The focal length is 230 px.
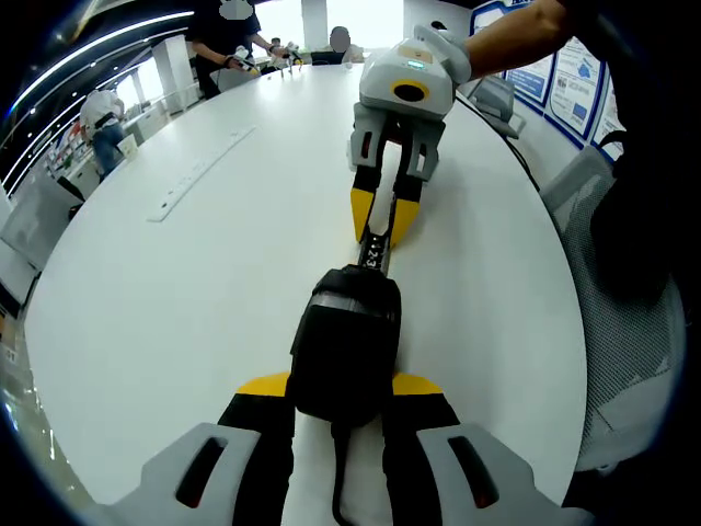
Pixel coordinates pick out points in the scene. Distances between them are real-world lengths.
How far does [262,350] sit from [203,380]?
0.209ft

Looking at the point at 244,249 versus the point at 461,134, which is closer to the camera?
the point at 244,249

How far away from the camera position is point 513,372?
0.489ft

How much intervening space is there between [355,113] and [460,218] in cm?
17.0

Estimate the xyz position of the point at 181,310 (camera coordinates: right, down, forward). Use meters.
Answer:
(-0.164, 0.047, 0.186)

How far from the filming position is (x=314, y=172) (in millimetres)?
303

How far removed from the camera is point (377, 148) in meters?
0.19

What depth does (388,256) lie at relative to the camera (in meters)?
0.21

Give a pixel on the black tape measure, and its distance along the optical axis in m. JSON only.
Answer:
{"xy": [344, 340], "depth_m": 0.082}

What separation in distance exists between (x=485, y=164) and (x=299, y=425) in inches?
18.18

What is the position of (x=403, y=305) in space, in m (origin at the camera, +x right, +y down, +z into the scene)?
(0.050, 0.035, 0.191)

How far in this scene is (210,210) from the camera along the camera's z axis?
0.873 ft

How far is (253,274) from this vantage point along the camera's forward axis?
20.9cm

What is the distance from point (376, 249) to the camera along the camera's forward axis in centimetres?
21.2

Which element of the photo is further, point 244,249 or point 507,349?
point 244,249

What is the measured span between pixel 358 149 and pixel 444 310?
16.3cm

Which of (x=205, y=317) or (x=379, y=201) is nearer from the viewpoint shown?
(x=205, y=317)

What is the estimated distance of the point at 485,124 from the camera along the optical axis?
49.0 cm
